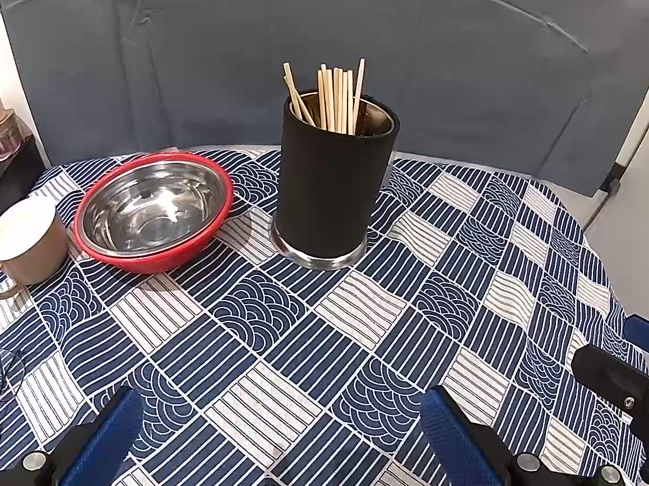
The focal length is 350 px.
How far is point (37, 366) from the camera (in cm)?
28.8
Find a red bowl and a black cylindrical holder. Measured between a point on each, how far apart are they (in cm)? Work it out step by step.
Red bowl: pixel (157, 262), depth ≈ 31.5 cm
Black cylindrical holder: pixel (332, 174), depth ≈ 28.6 cm
Offset across the image ≈ 17.8 cm
Depth offset = 31.5 − 28.6 = 2.9 cm
Total distance = √(offset across the image² + depth offset²) = √(17.8² + 2.9²) = 18.0 cm
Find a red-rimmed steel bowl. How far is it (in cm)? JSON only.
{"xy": [151, 214], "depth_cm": 38.9}
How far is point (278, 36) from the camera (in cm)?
35.8
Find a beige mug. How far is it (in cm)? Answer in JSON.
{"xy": [27, 242], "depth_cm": 29.7}
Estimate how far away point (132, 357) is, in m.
0.307
